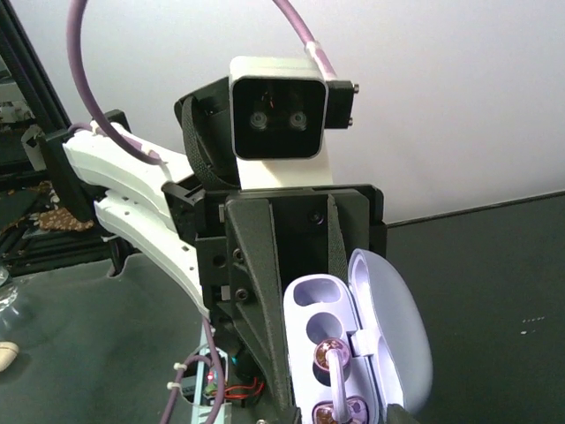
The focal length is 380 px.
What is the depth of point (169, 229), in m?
0.38
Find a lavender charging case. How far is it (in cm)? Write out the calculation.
Pixel: (388, 382)
Edges: (288, 348), (424, 327)
Apparent span = √((424 - 288)² + (348 - 327)²) = 138 px
Actual span ≈ 4.8 cm
Distance = focal length × actual span / apparent span = 380 × 4.8 / 138 = 13.2 cm
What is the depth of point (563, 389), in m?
0.44
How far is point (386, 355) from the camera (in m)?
0.13
